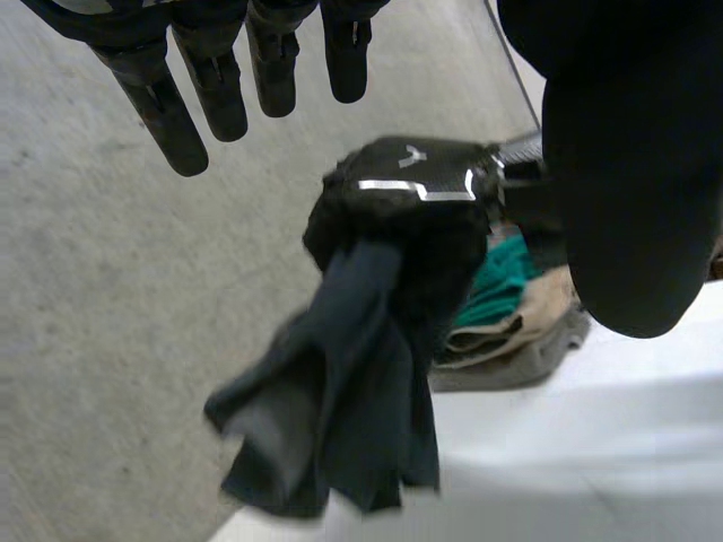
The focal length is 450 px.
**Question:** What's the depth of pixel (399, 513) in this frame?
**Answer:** 470 mm.

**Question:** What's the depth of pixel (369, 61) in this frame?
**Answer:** 1315 mm.

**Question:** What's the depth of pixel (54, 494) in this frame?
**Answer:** 503 mm.

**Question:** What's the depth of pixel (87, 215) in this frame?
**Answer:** 611 mm.

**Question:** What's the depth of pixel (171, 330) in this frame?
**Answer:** 655 mm.

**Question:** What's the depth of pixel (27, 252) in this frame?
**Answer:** 547 mm.

